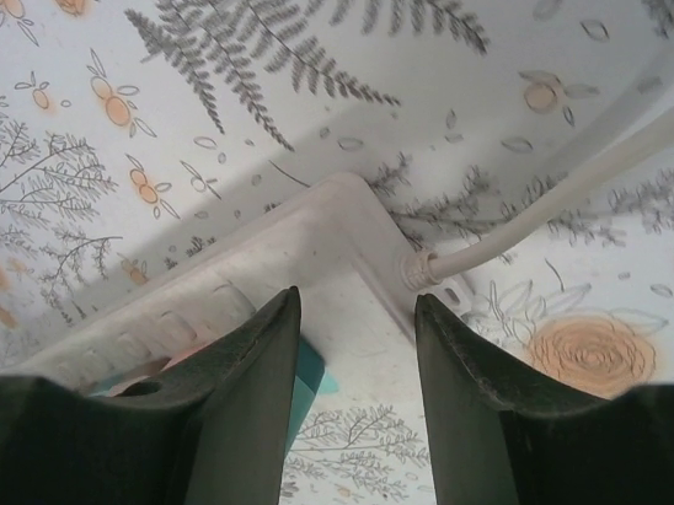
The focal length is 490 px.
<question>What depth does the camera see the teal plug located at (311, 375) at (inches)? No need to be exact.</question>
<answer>7 in.</answer>
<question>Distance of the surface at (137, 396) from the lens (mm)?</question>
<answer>72 mm.</answer>
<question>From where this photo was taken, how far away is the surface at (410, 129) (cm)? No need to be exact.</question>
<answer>14 cm.</answer>
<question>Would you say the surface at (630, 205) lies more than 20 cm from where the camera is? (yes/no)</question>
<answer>No.</answer>
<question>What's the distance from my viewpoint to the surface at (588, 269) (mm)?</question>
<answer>143 mm.</answer>
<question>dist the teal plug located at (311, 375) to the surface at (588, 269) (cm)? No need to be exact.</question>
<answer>10 cm.</answer>
